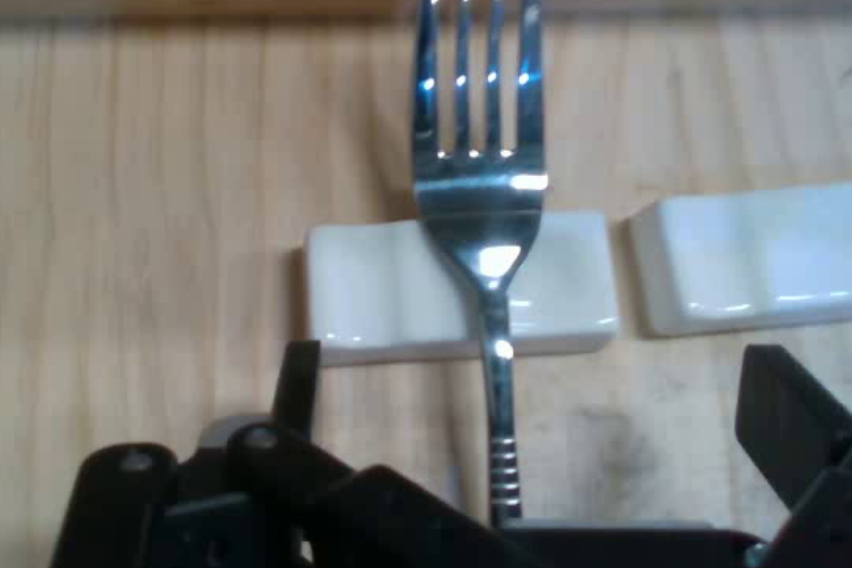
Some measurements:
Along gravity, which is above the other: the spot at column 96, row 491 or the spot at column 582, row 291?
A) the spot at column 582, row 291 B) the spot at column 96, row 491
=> B)
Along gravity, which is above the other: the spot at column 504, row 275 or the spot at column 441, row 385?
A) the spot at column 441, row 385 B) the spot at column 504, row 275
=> B)
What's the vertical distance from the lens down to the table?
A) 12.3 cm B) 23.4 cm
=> B)
